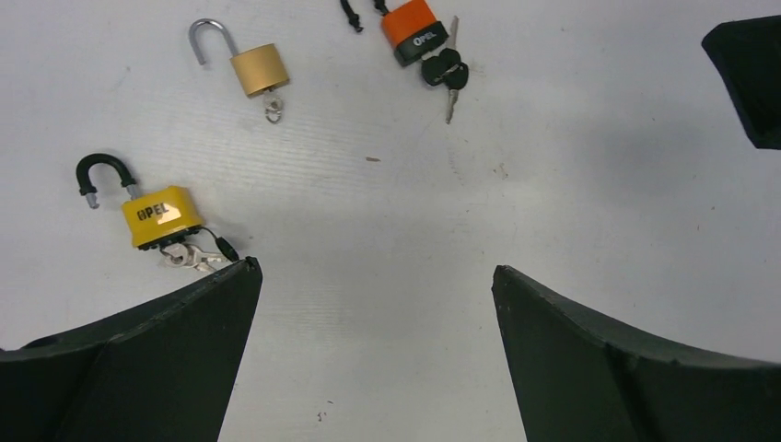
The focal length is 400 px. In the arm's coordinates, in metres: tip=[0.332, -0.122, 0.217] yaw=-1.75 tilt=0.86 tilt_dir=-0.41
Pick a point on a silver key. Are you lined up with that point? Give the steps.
Silver key: at (189, 257)
Going straight down, the gripper lands at: (324, 231)
Error right in the picture ≈ -0.108 m
Error up in the picture ≈ -0.020 m
Picture right, in the arm's axes = (cos(yaw), sin(yaw)) = (cos(-1.75), sin(-1.75)) = (-0.178, -0.984)
Picture up, in the arm's axes = (-sin(yaw), cos(yaw)) = (0.984, -0.178)
Move = error right * picture right + error up * picture up = -0.108 * (-0.178, -0.984) + (-0.020) * (0.984, -0.178) = (0.000, 0.110) m
Target = tip + move = (0.332, -0.122) + (0.000, 0.110) = (0.332, -0.012) m
Length of the move = sqrt(0.000^2 + 0.110^2) = 0.110 m
Lined up (within 0.02 m)? 0.110 >= 0.02, so no
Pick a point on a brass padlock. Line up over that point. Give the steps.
Brass padlock: at (258, 69)
Going straight down, the gripper lands at: (324, 231)
Error right in the picture ≈ -0.053 m
Error up in the picture ≈ 0.131 m
Picture right, in the arm's axes = (cos(yaw), sin(yaw)) = (cos(-1.75), sin(-1.75)) = (-0.178, -0.984)
Picture up, in the arm's axes = (-sin(yaw), cos(yaw)) = (0.984, -0.178)
Move = error right * picture right + error up * picture up = -0.053 * (-0.178, -0.984) + 0.131 * (0.984, -0.178) = (0.138, 0.029) m
Target = tip + move = (0.332, -0.122) + (0.138, 0.029) = (0.470, -0.093) m
Length of the move = sqrt(0.138^2 + 0.029^2) = 0.141 m
Lined up to begin with (within 0.02 m)? 0.141 >= 0.02, so no
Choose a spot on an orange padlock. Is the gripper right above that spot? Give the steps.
Orange padlock: at (414, 28)
Going straight down, the gripper lands at: (324, 231)
Error right in the picture ≈ 0.073 m
Error up in the picture ≈ 0.171 m
Picture right, in the arm's axes = (cos(yaw), sin(yaw)) = (cos(-1.75), sin(-1.75)) = (-0.178, -0.984)
Picture up, in the arm's axes = (-sin(yaw), cos(yaw)) = (0.984, -0.178)
Move = error right * picture right + error up * picture up = 0.073 * (-0.178, -0.984) + 0.171 * (0.984, -0.178) = (0.155, -0.102) m
Target = tip + move = (0.332, -0.122) + (0.155, -0.102) = (0.487, -0.224) m
Length of the move = sqrt(0.155^2 + (-0.102)^2) = 0.186 m
Lined up (within 0.02 m)? 0.186 >= 0.02, so no
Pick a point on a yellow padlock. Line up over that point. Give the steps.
Yellow padlock: at (162, 216)
Going straight down, the gripper lands at: (324, 231)
Error right in the picture ≈ -0.121 m
Error up in the picture ≈ 0.014 m
Picture right, in the arm's axes = (cos(yaw), sin(yaw)) = (cos(-1.75), sin(-1.75)) = (-0.178, -0.984)
Picture up, in the arm's axes = (-sin(yaw), cos(yaw)) = (0.984, -0.178)
Move = error right * picture right + error up * picture up = -0.121 * (-0.178, -0.984) + 0.014 * (0.984, -0.178) = (0.035, 0.117) m
Target = tip + move = (0.332, -0.122) + (0.035, 0.117) = (0.367, -0.005) m
Length of the move = sqrt(0.035^2 + 0.117^2) = 0.122 m
Lined up to begin with (within 0.02 m)? 0.122 >= 0.02, so no
